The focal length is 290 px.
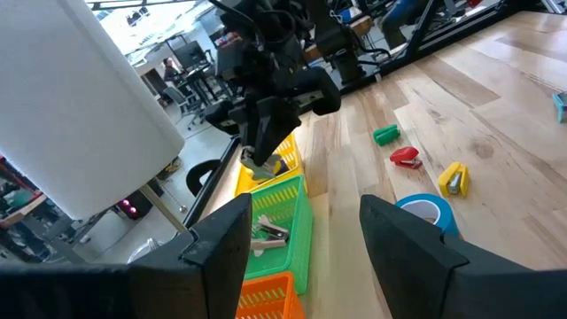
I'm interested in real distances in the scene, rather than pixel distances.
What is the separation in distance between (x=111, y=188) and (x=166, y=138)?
7.6 centimetres

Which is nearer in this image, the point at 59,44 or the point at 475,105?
the point at 59,44

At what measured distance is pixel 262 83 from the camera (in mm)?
347

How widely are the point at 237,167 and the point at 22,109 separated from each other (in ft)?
1.505

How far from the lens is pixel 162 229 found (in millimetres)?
2811

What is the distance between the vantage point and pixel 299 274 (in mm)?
279

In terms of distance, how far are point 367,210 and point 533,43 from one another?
23.12 inches

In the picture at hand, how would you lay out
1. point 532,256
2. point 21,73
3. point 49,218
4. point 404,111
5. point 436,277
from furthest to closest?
point 49,218, point 404,111, point 21,73, point 532,256, point 436,277

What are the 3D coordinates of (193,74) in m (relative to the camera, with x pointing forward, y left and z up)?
(4.262, 1.374, 1.303)

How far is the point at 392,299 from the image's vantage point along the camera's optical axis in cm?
8.2

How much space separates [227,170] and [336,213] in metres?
0.387

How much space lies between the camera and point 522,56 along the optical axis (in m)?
0.464

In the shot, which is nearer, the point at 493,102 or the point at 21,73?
the point at 21,73

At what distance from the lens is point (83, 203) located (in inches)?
11.27

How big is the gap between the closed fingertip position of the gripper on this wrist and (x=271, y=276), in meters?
0.178

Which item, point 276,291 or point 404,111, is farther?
point 404,111

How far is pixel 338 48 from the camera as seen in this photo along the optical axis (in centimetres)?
65.6

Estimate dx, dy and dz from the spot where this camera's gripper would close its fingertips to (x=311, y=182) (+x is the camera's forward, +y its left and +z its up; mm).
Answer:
(361, -32, -15)

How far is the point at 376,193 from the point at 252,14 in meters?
0.271

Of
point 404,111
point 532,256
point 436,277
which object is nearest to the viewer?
point 436,277

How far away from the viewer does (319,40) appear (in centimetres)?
64.6

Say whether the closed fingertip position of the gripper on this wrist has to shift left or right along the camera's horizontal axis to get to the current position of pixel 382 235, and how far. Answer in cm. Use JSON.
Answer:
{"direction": "right", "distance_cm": 1.9}

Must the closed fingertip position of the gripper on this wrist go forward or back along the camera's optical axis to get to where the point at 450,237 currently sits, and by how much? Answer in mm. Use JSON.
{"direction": "back", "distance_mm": 39}

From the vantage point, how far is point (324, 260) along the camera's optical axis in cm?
32.1

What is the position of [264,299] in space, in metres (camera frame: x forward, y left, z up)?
(0.270, 0.020, -0.130)

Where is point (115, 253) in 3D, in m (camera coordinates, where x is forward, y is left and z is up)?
(2.877, 1.722, -0.927)

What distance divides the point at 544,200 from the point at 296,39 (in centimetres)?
33.7
